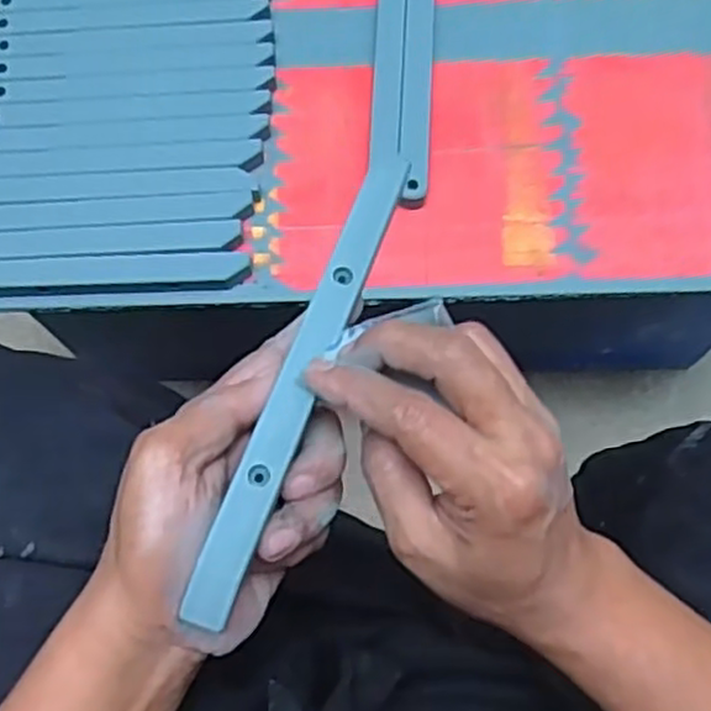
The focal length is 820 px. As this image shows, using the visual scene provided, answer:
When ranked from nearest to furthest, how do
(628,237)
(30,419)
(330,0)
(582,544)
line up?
(582,544) < (30,419) < (628,237) < (330,0)

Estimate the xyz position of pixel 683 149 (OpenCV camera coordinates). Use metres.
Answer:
(0.223, -0.140, 0.560)

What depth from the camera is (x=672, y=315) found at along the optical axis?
674 mm

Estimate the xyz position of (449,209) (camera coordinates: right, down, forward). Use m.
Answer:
(0.063, -0.098, 0.552)

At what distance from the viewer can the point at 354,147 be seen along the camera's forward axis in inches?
22.51

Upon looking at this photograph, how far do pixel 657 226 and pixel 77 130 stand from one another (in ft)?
1.317

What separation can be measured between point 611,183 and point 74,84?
0.383m

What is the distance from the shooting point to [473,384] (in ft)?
0.891

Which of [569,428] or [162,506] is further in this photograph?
[569,428]

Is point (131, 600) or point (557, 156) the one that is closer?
point (131, 600)

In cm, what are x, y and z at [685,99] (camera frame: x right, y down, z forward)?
(23.0, -17.8, 57.4)

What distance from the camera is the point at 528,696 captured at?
0.376m

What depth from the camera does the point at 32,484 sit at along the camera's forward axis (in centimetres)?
35.9

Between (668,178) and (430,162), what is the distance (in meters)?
0.160

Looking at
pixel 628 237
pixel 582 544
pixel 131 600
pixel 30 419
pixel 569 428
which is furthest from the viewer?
pixel 569 428

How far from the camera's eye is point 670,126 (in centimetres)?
56.6

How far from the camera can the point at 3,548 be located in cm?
35.0

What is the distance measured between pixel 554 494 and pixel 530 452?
1.8 cm

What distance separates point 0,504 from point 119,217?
0.259 metres

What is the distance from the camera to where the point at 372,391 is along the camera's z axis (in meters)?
0.277

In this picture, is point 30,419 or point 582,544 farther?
point 30,419

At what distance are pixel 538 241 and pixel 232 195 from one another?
0.206 m

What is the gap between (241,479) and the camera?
27.7cm
